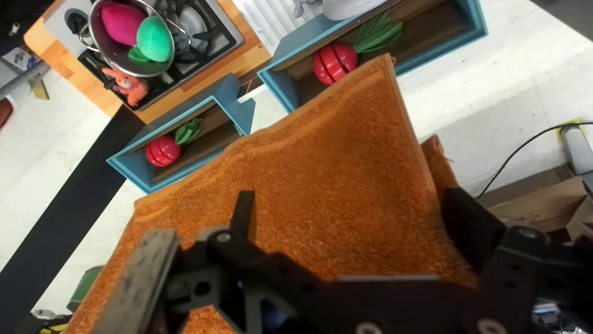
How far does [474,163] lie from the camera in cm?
131.4

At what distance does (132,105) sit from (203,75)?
14.2 cm

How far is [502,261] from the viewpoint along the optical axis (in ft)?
0.29

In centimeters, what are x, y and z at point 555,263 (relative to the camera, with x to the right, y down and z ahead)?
(7.8, 2.9, 10.2)

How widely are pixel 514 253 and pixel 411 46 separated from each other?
422mm

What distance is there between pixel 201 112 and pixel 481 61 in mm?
917

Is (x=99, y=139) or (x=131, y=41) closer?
(x=131, y=41)

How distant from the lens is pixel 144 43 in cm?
51.2

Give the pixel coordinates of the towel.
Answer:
(333,153)

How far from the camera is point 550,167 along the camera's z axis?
127.2 centimetres

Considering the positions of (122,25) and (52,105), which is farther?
(52,105)

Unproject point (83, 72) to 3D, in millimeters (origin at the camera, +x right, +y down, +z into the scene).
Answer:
(-403, -180, 643)

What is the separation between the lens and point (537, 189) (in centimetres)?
128.3

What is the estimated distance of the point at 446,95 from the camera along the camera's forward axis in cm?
114.3

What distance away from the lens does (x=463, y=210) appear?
0.13m

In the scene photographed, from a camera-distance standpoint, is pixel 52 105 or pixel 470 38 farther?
pixel 52 105

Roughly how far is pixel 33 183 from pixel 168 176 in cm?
151.6

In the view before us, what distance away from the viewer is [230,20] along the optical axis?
1.864ft
